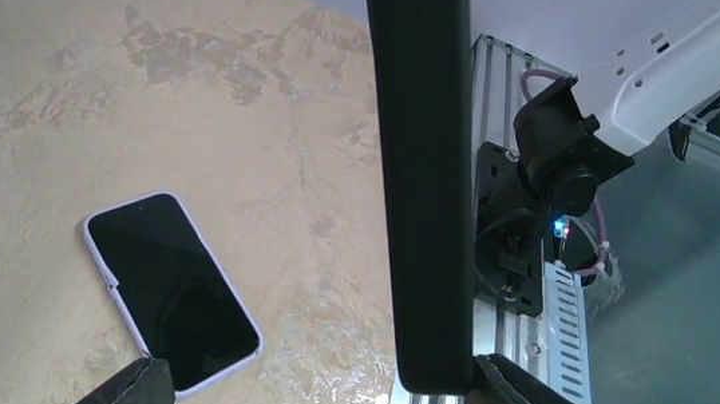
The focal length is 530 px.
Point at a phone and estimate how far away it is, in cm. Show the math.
Location: (182, 309)
Edge pixels: (123, 317), (216, 261)
Span in the image = sqrt((216 - 123)^2 + (317 - 261)^2) = 109 px
True span ≈ 7.5 cm
Depth = focal length * true span / span in the image = 530 * 7.5 / 109 = 36.5 cm
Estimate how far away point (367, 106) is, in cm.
56.5
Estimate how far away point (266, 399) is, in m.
0.352
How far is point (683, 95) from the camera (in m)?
0.354
